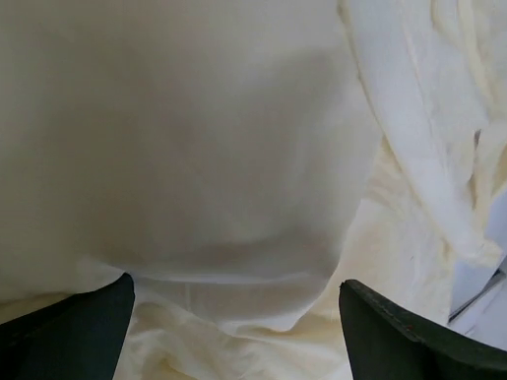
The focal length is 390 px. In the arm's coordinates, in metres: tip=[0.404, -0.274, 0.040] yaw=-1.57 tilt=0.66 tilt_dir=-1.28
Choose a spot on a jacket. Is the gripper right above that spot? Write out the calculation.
Jacket: pixel (180, 148)
Going straight down, the gripper lands at: (219, 269)
Gap right in the image ≈ -0.007 m
Gap up in the image ≈ 0.051 m
Image right, in the arm's axes = (cos(yaw), sin(yaw)) = (cos(-1.57), sin(-1.57)) = (0.001, -1.000)
Image up, in the arm's axes = (-sin(yaw), cos(yaw)) = (1.000, 0.001)
Move = gap right * image right + gap up * image up = -0.007 * (0.001, -1.000) + 0.051 * (1.000, 0.001) = (0.051, 0.007) m
New position = tip + move = (0.404, -0.274) + (0.051, 0.007) = (0.455, -0.267) m
Distance to move = sqrt(0.051^2 + 0.007^2) = 0.051 m
Lined up (within 0.02 m)? 0.051 >= 0.02, so no
